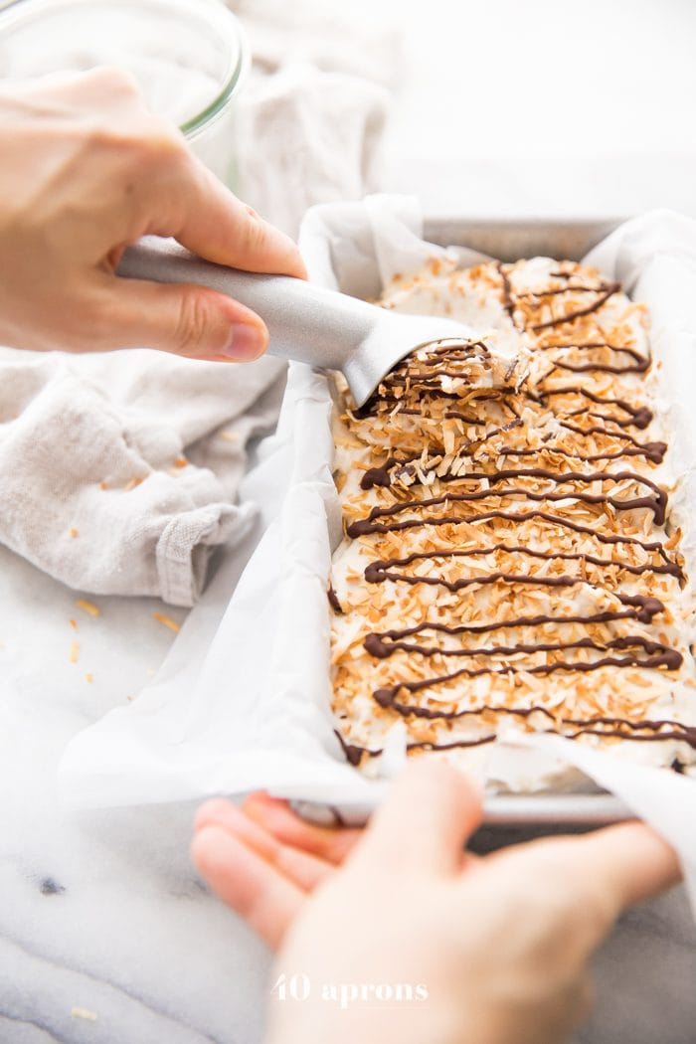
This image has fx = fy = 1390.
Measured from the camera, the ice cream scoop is 50.2 cm away.
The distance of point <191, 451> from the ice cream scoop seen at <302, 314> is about 11.3 cm.
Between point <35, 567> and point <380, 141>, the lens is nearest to point <35, 567>.
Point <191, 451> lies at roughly 59.2 cm from the camera.
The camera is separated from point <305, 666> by 46.0 cm.
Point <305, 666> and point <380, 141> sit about 31.2 cm from each other.
